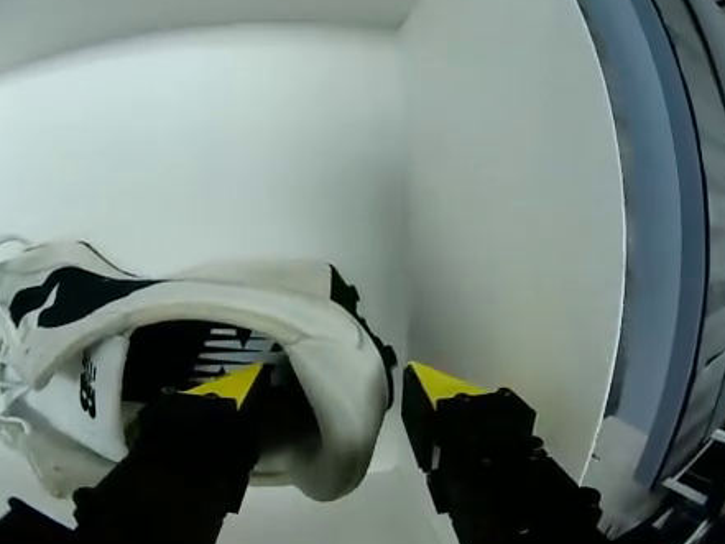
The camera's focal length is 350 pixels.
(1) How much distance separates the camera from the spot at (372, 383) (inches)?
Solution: 3.9 in.
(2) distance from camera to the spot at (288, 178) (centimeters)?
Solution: 18.5 cm.
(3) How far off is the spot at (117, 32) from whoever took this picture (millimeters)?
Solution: 146 mm.
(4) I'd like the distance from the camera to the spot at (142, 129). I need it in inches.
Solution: 6.5 in.
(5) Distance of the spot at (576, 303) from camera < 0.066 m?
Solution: No.
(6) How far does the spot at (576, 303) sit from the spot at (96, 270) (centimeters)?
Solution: 22.3 cm.
